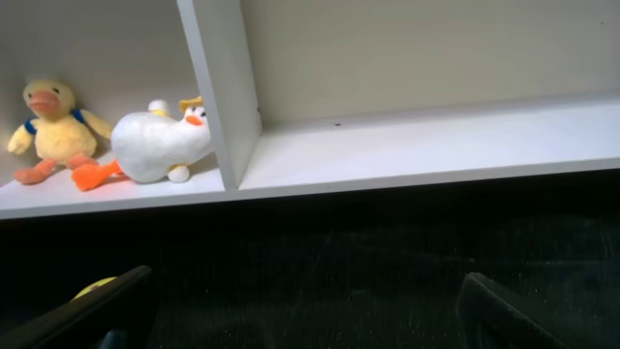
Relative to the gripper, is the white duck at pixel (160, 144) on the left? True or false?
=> True
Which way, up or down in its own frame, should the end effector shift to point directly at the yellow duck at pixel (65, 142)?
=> Down
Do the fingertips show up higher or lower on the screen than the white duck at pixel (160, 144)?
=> Lower
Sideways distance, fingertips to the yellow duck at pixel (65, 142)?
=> 31.4 centimeters to the left
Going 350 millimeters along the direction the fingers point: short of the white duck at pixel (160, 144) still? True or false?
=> False
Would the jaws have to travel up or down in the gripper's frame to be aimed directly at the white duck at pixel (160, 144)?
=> Down
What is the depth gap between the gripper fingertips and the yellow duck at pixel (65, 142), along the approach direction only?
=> 29.3 centimeters
